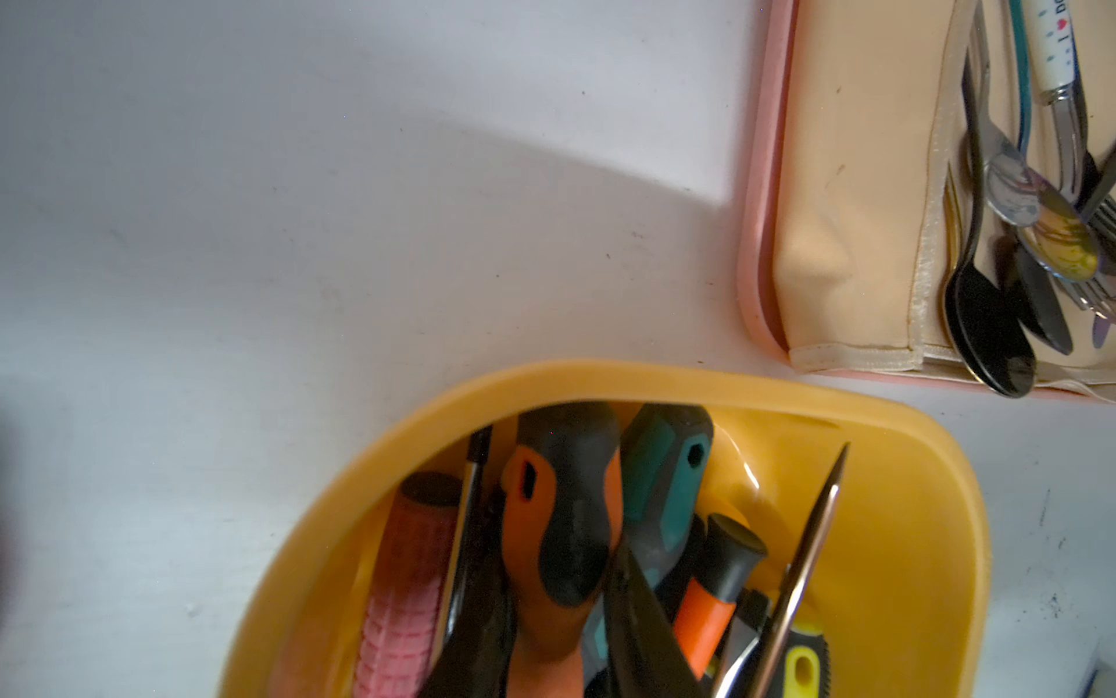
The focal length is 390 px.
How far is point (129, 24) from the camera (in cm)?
8.8
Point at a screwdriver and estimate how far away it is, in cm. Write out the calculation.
Pixel: (560, 478)
Endpoints: (502, 551), (614, 549)
Span in the image = sqrt((614 - 502)^2 + (551 - 549)^2) = 112 px
Real span: about 2.2 cm
Distance from the camera = focal length * real span / span in the image = 390 * 2.2 / 112 = 7.7 cm
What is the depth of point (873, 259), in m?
0.152
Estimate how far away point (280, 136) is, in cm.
9.8
